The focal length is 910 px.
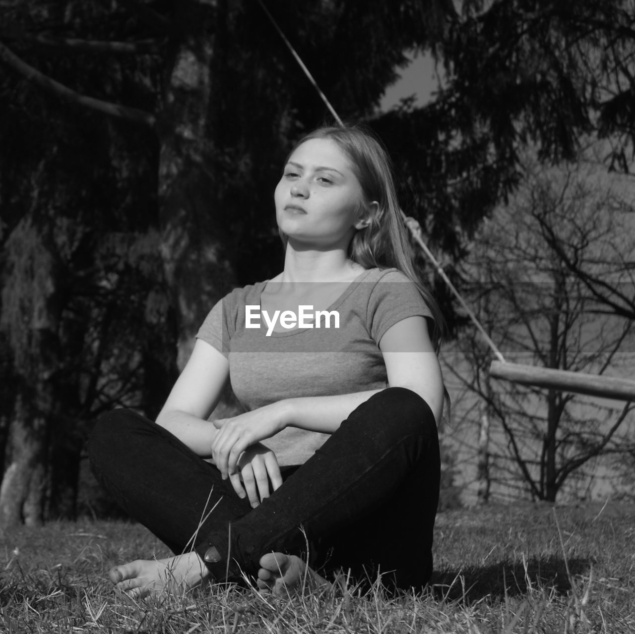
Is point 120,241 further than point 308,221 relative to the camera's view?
Yes

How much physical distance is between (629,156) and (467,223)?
1.40 metres

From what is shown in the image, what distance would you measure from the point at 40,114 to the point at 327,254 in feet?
19.3

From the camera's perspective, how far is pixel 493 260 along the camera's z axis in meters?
9.50

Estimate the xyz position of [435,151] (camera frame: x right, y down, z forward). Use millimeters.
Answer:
(953, -1331, 7316)

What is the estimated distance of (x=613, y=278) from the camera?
364 inches

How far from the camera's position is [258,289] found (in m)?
2.19

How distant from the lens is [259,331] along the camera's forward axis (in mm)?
2055

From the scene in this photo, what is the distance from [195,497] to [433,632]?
533 mm

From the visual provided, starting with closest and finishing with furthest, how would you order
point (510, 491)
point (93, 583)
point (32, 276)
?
point (93, 583), point (32, 276), point (510, 491)

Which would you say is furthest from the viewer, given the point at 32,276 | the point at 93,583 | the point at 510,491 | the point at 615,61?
the point at 510,491

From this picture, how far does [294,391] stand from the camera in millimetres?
1943

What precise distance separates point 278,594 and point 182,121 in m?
5.21

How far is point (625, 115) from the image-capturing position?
7.14 meters

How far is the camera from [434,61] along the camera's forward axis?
709 cm

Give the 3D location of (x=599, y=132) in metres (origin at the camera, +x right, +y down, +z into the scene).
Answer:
(2.23, -1.47, 7.20)

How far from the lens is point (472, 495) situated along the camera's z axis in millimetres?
11859

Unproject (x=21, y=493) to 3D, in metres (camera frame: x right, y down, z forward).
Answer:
(-2.90, 1.74, 8.90)

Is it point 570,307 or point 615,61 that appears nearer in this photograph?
point 615,61

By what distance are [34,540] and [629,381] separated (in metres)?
3.09

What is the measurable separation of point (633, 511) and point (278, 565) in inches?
152

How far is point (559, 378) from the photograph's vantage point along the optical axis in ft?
8.71
